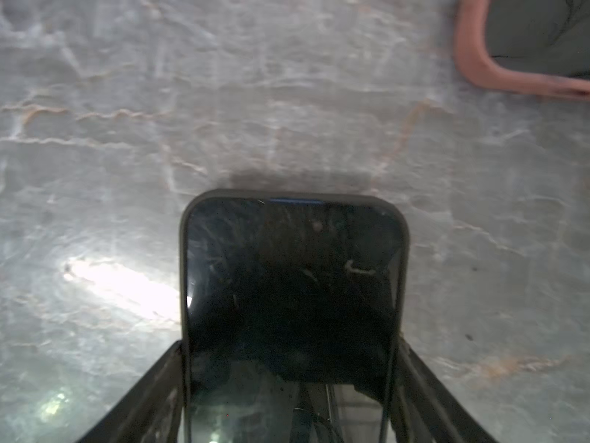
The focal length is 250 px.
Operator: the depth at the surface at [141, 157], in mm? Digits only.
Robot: 85
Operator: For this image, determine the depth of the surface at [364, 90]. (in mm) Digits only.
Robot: 84
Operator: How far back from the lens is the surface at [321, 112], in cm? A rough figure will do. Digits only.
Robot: 8
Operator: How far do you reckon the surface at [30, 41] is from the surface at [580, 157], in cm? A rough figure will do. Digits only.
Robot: 19
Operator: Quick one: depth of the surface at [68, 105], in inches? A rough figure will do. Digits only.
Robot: 3
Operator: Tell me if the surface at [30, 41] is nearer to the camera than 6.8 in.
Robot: yes
